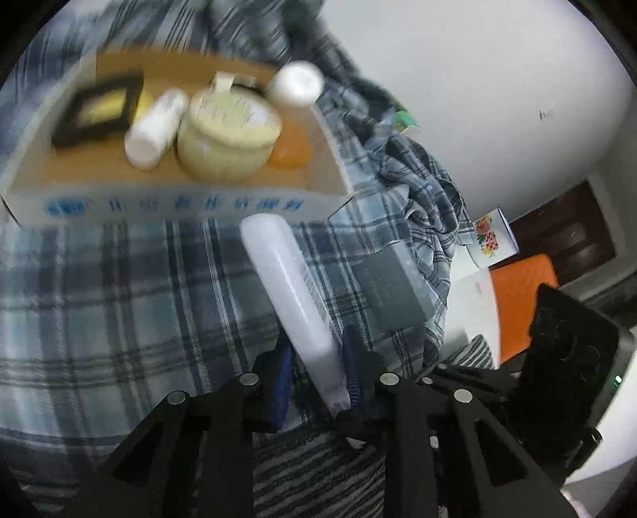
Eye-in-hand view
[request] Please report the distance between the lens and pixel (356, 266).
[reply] 19.4 cm
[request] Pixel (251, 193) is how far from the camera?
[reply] 13.0 cm
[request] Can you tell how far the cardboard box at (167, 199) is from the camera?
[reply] 10.8 cm
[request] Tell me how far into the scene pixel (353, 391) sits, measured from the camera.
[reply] 8.1 cm
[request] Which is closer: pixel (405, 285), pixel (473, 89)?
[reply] Pixel (405, 285)
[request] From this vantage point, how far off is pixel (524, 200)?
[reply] 165.0 cm
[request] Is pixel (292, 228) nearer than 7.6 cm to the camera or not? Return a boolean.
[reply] False
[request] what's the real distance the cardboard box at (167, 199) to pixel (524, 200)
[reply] 263.4 cm
